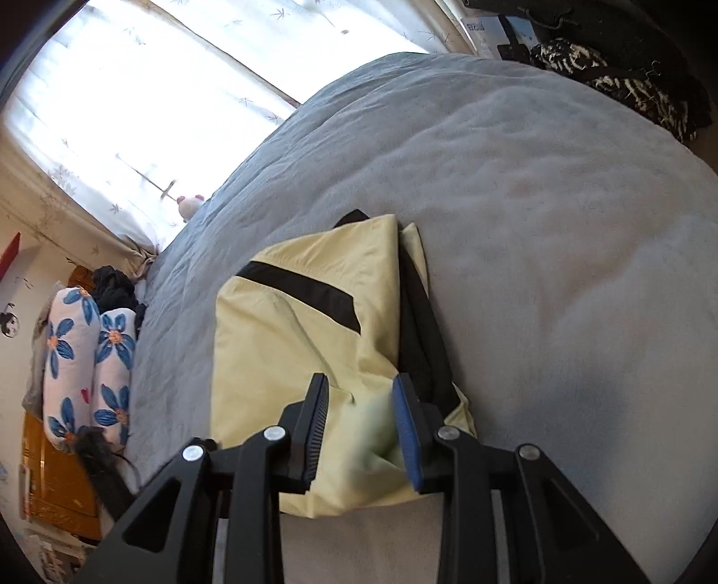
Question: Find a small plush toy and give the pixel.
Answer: (x=189, y=205)

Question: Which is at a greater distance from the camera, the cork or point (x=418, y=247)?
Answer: No cork visible

